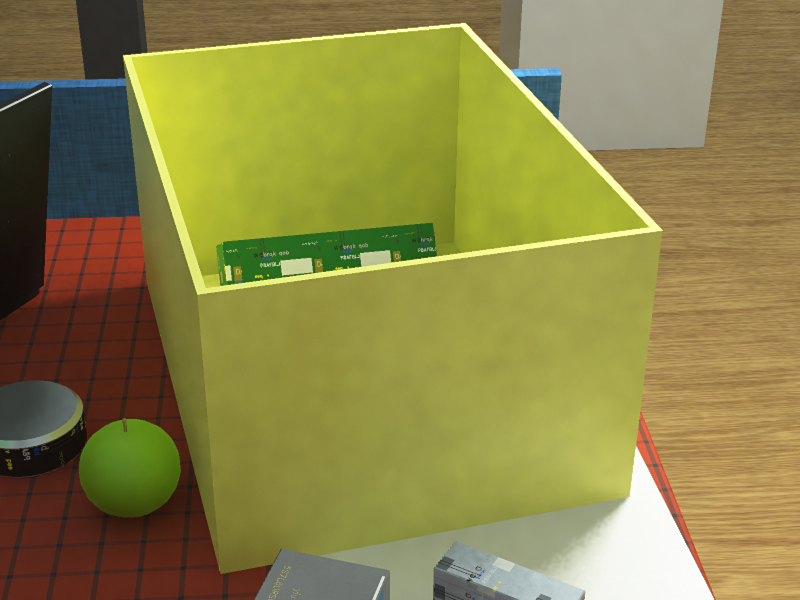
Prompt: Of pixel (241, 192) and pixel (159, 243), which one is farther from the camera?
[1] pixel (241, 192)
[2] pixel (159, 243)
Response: 1

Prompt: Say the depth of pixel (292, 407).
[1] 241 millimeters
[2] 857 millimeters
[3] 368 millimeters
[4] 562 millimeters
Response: 2

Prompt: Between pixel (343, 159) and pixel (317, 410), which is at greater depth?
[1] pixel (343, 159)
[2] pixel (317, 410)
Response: 1

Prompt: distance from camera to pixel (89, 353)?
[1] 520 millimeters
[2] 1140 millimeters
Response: 2

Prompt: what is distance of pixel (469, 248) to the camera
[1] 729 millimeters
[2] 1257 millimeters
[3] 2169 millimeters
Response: 2

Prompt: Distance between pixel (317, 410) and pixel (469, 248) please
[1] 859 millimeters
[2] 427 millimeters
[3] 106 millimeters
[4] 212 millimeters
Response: 2

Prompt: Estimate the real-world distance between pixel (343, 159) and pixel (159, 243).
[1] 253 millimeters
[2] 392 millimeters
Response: 1

